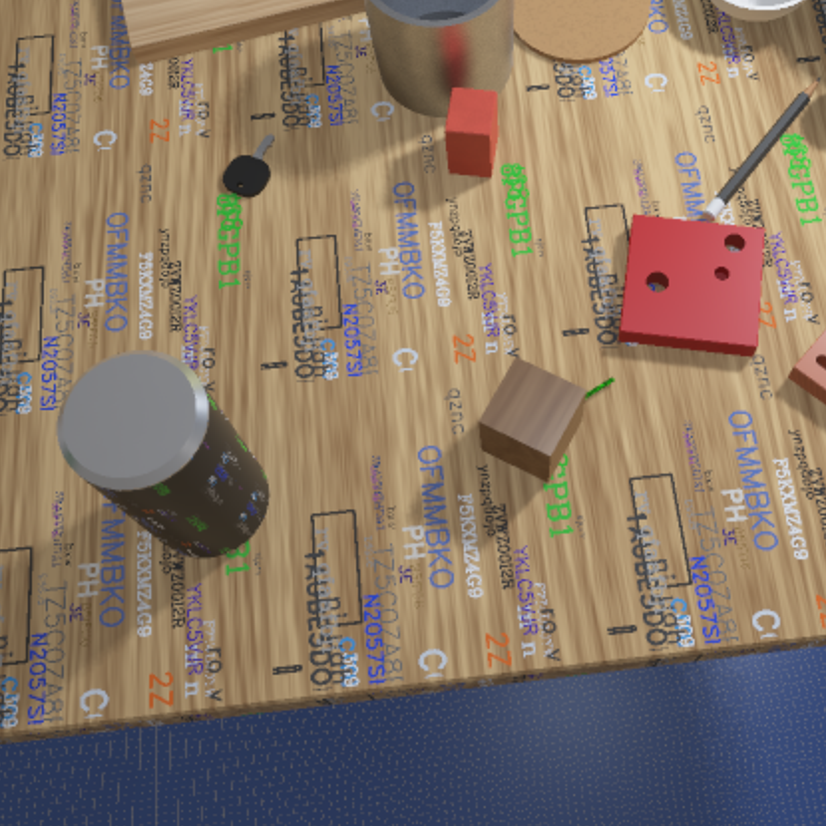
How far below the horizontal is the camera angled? 66°.
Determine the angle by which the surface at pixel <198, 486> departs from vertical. 0°.
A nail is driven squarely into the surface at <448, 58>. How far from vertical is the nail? 89°.
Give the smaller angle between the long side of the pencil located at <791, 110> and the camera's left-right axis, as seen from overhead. 51°.
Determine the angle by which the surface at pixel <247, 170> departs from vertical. 90°.
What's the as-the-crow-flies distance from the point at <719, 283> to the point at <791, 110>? 13.5cm.
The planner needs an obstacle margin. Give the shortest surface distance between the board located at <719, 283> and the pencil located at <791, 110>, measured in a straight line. 0.8cm.
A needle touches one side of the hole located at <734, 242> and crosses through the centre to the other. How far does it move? 1.2cm.
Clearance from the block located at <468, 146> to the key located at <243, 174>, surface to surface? 10.9cm.
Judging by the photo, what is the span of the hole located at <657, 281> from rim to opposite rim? 1.3cm.
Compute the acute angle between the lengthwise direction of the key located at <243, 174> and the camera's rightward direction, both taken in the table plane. 63°.
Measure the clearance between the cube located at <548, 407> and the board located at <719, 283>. 5.3cm.
